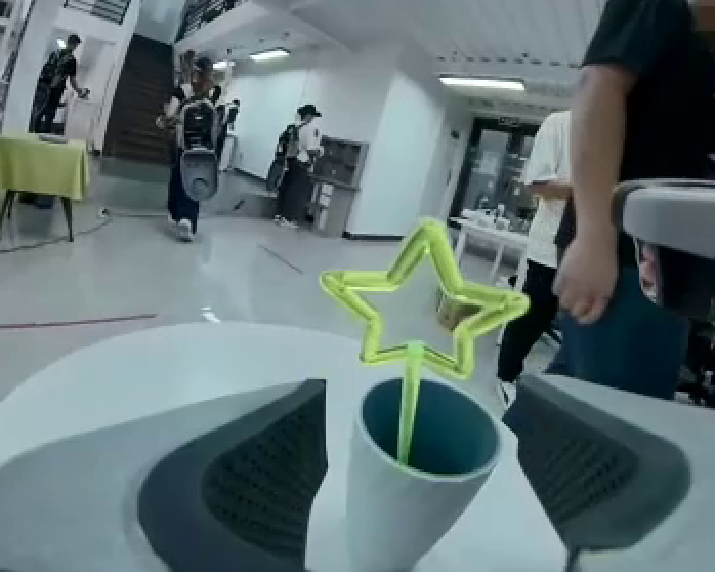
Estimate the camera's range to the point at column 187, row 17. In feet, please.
19.0 feet
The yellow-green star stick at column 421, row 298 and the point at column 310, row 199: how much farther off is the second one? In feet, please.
4.5 feet
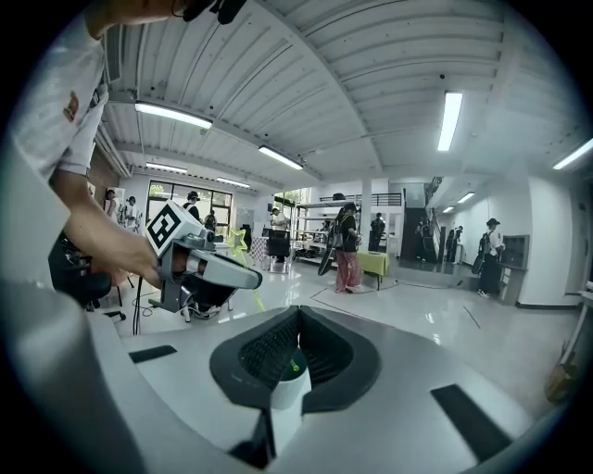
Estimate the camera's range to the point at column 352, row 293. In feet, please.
7.9 feet
